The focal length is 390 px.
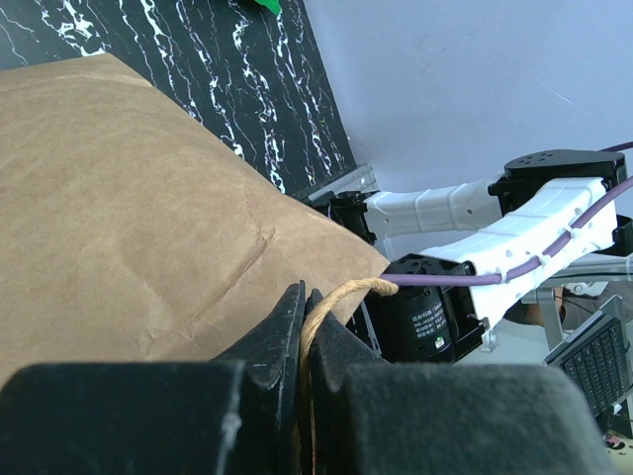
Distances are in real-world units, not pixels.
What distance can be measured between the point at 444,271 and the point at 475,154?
579 millimetres

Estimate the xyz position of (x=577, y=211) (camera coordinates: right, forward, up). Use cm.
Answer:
(22.7, 32.5, 2.5)

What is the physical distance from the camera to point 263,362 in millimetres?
76

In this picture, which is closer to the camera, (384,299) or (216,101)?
(384,299)

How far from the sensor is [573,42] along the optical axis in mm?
612

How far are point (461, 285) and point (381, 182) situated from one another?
666 mm

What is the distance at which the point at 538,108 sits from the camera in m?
0.675

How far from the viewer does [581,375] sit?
696 mm

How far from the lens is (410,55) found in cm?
74.8

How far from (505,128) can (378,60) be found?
282 millimetres

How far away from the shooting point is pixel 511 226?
0.328 metres

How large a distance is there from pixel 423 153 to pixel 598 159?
0.493m

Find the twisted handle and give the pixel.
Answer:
(339,290)

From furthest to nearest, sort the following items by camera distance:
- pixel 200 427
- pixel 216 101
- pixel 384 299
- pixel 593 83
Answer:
1. pixel 593 83
2. pixel 216 101
3. pixel 384 299
4. pixel 200 427

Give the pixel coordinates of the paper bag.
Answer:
(129, 228)

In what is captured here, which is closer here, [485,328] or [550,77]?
[485,328]

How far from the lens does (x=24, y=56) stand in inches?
14.36

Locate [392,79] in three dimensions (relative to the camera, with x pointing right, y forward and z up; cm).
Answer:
(16.8, 78.5, 32.7)

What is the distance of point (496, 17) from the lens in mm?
652
